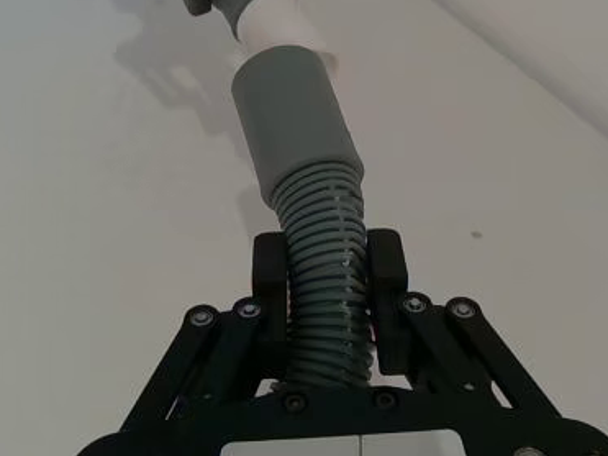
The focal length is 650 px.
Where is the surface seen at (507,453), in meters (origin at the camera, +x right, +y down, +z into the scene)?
(0.034, 0.037, 0.109)

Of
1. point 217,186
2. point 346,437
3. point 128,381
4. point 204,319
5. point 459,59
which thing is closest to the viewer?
point 346,437

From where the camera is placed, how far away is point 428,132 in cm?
37.5

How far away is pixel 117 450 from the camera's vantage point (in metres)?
0.115

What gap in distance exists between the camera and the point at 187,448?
114 mm

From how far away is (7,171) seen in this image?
30.7cm

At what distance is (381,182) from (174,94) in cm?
12.5

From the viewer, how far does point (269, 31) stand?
183mm

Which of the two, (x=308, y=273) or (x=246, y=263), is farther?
(x=246, y=263)

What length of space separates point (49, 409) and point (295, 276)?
13.4 centimetres

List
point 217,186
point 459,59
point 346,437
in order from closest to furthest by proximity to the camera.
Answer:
1. point 346,437
2. point 217,186
3. point 459,59

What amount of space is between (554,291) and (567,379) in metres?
0.047

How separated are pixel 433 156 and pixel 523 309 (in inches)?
3.98

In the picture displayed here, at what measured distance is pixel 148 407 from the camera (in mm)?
130

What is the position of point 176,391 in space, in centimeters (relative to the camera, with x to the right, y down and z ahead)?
(-2.6, 3.3, 13.5)

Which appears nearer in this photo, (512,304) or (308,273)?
(308,273)

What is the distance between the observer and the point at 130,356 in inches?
10.22

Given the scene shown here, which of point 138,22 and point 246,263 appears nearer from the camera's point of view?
point 246,263

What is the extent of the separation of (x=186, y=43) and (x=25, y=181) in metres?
0.137

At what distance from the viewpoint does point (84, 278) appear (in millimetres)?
278

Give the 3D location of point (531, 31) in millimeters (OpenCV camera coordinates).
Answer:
(163, -140, 451)

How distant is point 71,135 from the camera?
327mm

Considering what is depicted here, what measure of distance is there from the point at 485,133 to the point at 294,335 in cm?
26.6
